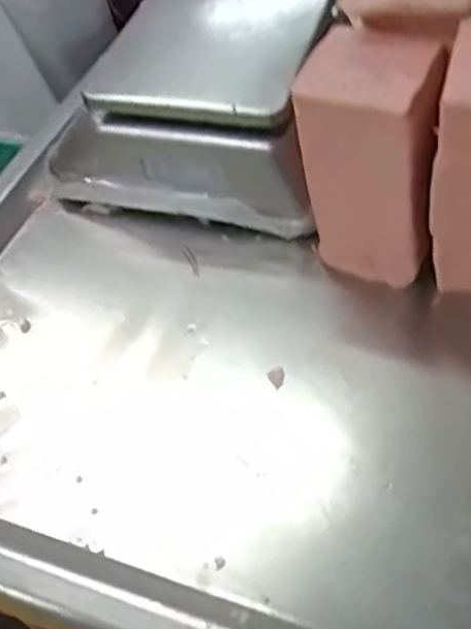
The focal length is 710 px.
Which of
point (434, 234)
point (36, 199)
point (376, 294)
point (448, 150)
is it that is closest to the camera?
point (448, 150)

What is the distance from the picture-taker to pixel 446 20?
52.0 cm

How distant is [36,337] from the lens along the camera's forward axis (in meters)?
0.653

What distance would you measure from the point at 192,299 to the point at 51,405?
160 millimetres

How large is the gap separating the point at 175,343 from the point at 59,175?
0.777 feet

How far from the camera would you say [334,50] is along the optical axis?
1.792 ft

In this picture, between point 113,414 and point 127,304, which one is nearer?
point 113,414

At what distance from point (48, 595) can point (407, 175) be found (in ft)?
1.299

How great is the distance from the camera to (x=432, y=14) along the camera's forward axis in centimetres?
52.4

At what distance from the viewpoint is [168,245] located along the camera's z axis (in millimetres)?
715

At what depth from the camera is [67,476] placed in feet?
1.821

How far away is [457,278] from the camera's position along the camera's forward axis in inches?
23.74

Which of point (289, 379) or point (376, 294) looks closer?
point (289, 379)

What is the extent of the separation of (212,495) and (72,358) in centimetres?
19.1

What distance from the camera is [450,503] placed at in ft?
1.640

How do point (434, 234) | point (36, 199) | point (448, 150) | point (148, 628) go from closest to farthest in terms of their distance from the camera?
point (148, 628) < point (448, 150) < point (434, 234) < point (36, 199)

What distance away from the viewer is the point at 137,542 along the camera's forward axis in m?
0.510

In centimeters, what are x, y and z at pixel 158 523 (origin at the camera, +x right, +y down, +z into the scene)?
(-5.6, 15.3, 51.4)

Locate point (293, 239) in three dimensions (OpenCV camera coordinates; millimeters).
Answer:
(58, -73, 705)

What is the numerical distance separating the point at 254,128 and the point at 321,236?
11.0cm

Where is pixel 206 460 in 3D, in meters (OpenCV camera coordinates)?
(-0.023, 0.112, 0.543)

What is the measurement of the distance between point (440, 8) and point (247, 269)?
0.279 metres
